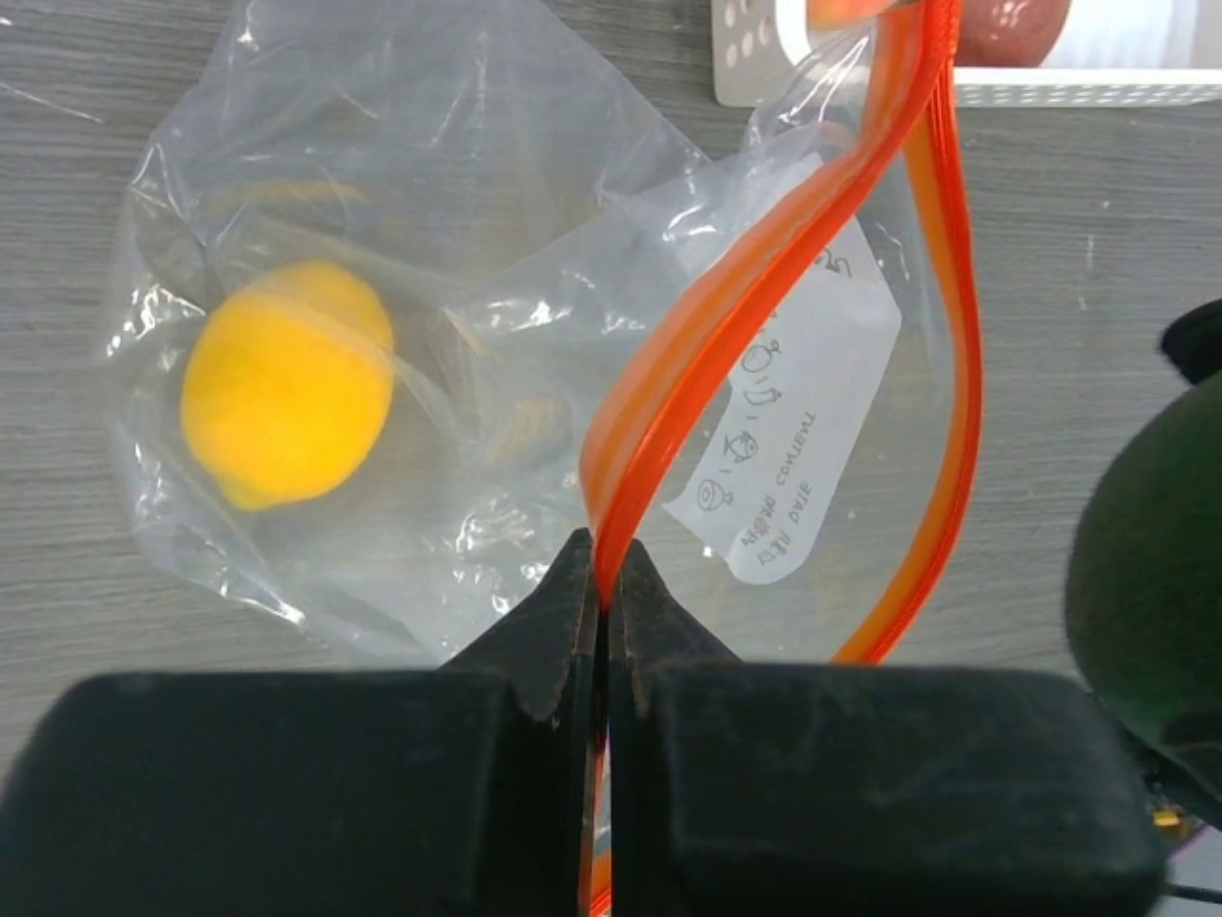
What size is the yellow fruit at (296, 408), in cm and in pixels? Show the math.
True size ~ 8.1 cm
Opposite edges: (254, 282), (324, 492)
Size in pixels = sqrt((324 - 254)**2 + (492 - 282)**2) = 221 px
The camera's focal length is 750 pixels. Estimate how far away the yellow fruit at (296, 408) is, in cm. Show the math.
Distance = focal length * true size / size in pixels = 750 * 8.1 / 221 = 27.5 cm
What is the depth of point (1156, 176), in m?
0.39
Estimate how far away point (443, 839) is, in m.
0.03
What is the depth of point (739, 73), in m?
0.30
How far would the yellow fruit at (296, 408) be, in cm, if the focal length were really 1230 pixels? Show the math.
Distance = focal length * true size / size in pixels = 1230 * 8.1 / 221 = 45.1 cm
